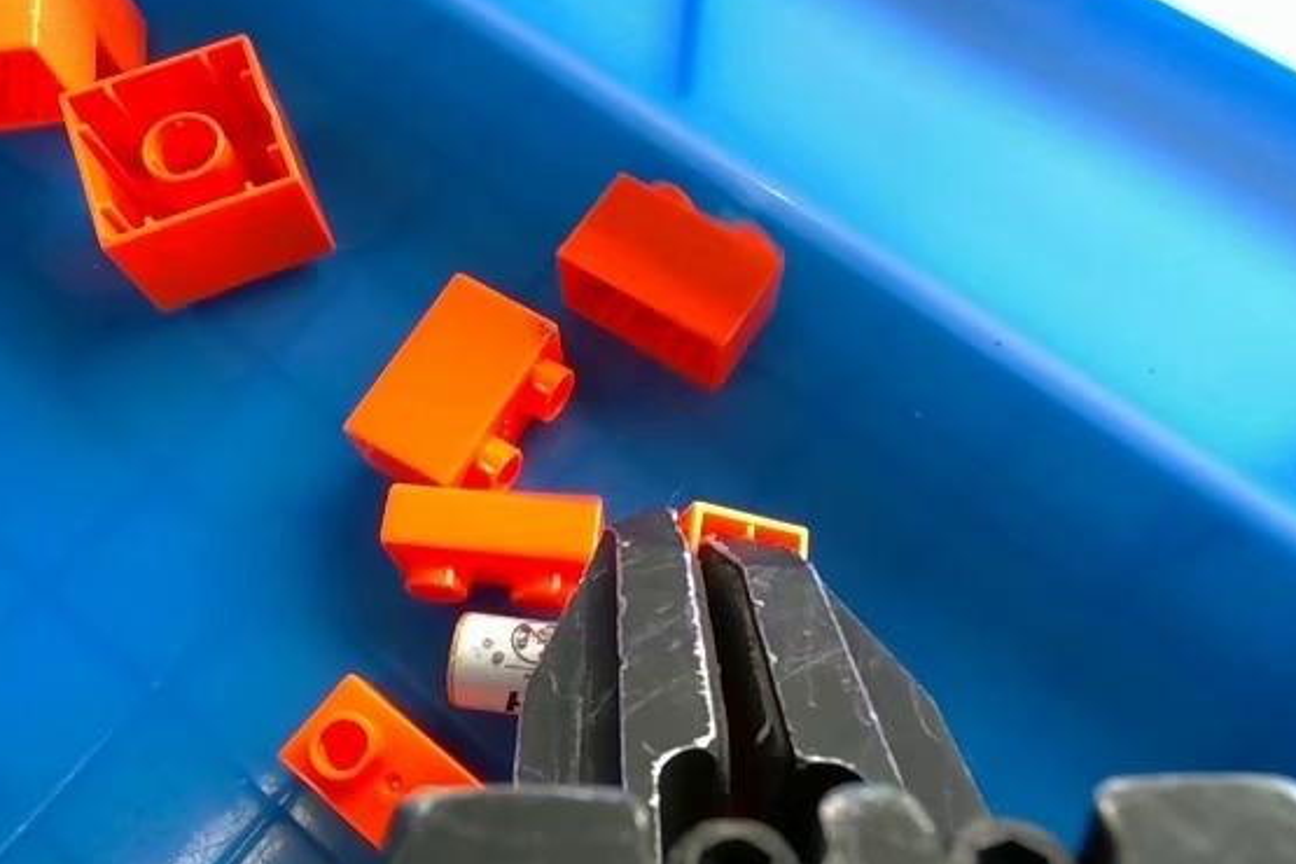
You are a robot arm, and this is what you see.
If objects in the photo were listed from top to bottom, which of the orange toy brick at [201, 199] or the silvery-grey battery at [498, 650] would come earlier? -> The orange toy brick
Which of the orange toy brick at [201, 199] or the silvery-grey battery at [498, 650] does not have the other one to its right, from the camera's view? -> The silvery-grey battery
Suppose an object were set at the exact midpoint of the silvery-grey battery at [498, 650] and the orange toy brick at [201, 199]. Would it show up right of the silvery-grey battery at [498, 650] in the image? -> No
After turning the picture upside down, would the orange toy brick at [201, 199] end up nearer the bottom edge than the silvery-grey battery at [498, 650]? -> Yes
